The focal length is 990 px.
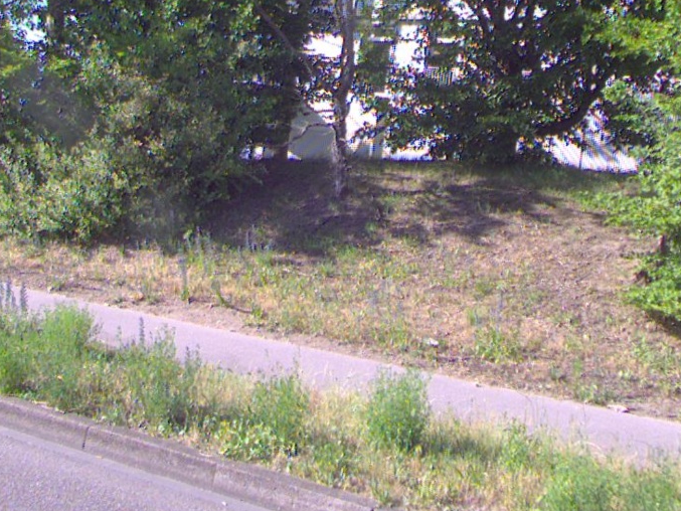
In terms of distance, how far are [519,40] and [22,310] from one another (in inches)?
357

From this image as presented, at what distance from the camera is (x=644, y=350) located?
9.99 meters

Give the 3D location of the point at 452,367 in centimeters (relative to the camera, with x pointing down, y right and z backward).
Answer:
(104, 107, -977)

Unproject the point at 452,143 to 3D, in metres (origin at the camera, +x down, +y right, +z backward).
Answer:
(-1.92, 1.96, -17.75)

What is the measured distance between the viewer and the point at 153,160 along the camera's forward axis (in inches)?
545

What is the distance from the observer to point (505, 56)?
15882 mm

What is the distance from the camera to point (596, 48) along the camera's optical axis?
13955 mm

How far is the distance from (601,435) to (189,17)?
12680mm

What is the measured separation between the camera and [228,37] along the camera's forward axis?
660 inches

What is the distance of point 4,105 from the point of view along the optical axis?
15.0 metres

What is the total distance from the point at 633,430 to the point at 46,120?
9.78m

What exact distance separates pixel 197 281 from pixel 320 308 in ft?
5.97

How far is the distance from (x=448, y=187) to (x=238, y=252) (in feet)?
11.5

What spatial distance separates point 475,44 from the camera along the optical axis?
15854mm

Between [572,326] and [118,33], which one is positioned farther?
[118,33]

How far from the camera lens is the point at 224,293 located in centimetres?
1166

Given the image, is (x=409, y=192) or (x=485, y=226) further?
(x=409, y=192)

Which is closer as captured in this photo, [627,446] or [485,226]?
[627,446]

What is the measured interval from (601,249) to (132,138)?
21.1ft

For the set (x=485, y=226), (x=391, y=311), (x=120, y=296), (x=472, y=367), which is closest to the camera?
(x=472, y=367)

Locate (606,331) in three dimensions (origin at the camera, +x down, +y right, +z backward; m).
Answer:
(0.75, 2.74, -10.55)

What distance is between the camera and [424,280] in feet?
39.4

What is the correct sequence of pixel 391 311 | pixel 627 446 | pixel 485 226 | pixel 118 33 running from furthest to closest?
pixel 118 33 → pixel 485 226 → pixel 391 311 → pixel 627 446
